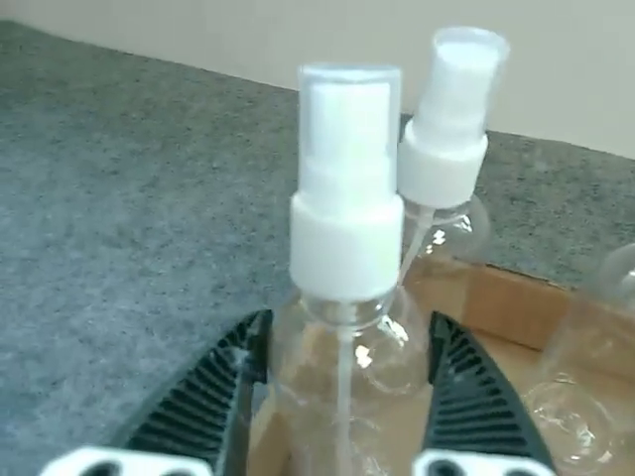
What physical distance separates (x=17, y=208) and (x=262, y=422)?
0.771 feet

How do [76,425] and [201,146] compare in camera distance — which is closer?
[76,425]

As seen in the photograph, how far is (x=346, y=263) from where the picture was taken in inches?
3.58

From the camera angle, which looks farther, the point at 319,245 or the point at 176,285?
the point at 176,285

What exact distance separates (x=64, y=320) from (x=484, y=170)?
0.256 meters

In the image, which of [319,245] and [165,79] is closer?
[319,245]

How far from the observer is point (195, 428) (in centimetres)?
8.3

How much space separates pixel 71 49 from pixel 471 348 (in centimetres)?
49.4

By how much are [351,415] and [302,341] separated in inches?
0.87

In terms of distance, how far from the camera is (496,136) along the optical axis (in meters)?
0.316

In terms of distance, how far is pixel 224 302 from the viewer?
224mm

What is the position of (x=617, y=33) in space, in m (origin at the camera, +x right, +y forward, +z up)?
(0.164, 0.254, 0.117)

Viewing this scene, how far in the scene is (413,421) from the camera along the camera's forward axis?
6.98 inches

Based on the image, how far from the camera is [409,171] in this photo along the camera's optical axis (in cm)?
11.9

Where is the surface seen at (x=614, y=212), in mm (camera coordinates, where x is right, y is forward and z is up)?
(165, 259, 15)

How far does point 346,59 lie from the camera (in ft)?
1.113

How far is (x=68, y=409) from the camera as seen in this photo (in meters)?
0.188

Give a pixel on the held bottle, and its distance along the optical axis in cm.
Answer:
[342, 268], 9.1 cm
